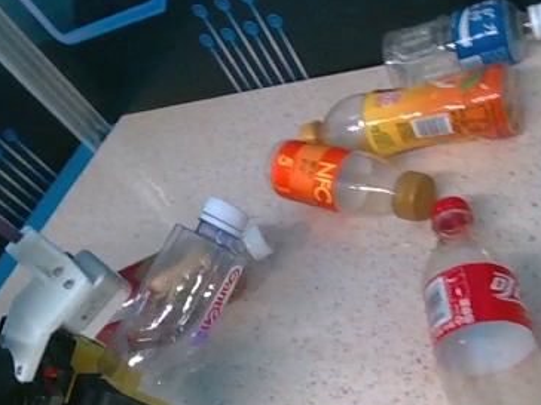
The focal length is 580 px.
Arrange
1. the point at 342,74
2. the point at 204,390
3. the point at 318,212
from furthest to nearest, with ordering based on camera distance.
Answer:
the point at 342,74, the point at 318,212, the point at 204,390

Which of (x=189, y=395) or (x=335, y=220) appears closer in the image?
(x=189, y=395)

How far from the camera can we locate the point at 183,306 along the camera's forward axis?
0.401m

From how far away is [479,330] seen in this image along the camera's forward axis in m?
0.337

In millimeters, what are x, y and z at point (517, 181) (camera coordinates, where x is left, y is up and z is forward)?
(-201, 17, 464)

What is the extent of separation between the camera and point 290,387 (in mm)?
445

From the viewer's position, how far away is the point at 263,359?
47.8 cm

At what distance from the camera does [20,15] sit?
33.95 inches

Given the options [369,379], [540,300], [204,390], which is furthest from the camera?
[204,390]

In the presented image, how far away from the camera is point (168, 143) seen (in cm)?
82.0

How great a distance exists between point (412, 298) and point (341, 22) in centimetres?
35.4

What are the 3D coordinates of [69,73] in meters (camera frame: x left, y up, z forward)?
(0.313, 0.200, 0.931)

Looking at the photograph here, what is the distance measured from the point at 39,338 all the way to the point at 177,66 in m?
0.561

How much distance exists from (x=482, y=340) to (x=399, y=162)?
24.6 centimetres

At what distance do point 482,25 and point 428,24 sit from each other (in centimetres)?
6.1

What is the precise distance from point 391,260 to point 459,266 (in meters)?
0.110

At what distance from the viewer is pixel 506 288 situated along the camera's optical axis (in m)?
0.350

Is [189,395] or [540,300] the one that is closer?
[540,300]

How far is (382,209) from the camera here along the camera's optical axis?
50.0 cm

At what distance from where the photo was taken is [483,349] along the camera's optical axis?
1.109ft

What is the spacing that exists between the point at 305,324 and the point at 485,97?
23.6 centimetres

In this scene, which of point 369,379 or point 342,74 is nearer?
point 369,379

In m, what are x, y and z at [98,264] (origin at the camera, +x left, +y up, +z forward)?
(0.099, -0.037, 0.341)
